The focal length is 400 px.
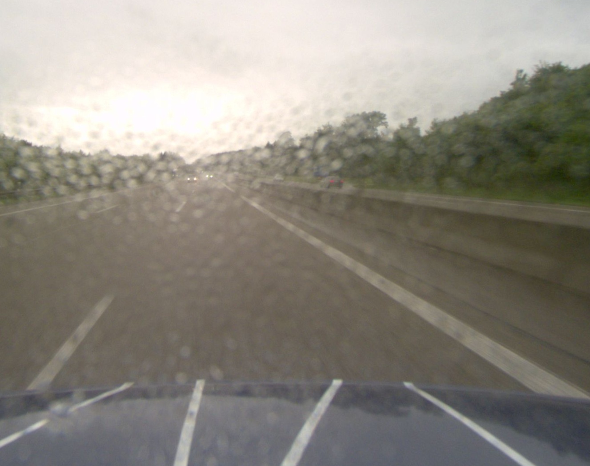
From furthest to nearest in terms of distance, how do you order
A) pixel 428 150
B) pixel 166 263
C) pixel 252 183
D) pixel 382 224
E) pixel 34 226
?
pixel 428 150 > pixel 252 183 > pixel 34 226 > pixel 382 224 > pixel 166 263

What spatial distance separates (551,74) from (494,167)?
19.0 metres

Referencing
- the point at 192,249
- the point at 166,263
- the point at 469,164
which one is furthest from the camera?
the point at 469,164

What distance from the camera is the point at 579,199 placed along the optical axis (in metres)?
32.6

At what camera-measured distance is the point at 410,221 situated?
10.0m

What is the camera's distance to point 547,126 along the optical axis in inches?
1576

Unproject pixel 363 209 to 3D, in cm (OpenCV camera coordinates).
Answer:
(181, -75, 1272)

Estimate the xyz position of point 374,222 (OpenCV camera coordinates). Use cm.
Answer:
(196, -35, 1187)

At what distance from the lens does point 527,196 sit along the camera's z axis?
37.5 meters

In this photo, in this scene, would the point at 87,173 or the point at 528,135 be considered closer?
the point at 528,135

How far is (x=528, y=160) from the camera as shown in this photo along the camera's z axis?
4178cm

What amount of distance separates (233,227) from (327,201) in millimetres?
4825

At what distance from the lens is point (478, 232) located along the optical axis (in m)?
7.87

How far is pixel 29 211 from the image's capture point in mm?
17421

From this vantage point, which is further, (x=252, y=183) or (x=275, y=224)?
(x=252, y=183)

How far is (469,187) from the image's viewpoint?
152 feet

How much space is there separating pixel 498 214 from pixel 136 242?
52.8 ft

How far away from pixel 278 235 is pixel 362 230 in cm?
252

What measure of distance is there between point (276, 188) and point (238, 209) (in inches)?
373

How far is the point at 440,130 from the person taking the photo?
181 ft

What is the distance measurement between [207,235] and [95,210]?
993 centimetres

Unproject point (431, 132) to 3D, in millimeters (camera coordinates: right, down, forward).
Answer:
(19250, -15336, 65353)

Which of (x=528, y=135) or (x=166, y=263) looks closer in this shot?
(x=166, y=263)
